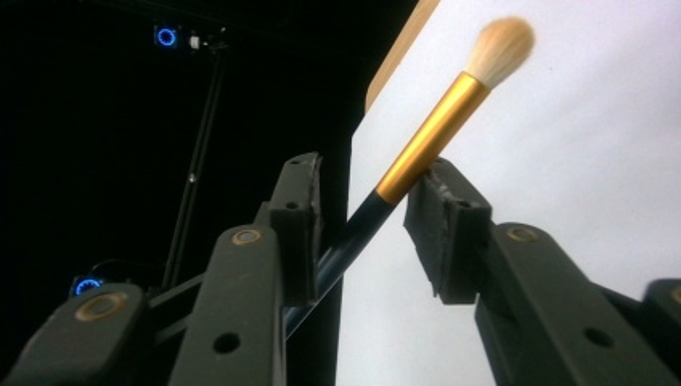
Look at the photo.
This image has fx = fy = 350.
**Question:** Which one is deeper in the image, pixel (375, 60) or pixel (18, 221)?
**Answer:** pixel (375, 60)

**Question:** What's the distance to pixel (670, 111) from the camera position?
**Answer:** approx. 143mm

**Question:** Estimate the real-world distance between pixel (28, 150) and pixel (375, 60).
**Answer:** approx. 1229mm

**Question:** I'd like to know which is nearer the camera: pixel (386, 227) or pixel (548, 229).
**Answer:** pixel (548, 229)

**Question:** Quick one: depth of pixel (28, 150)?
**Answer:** approx. 1061mm

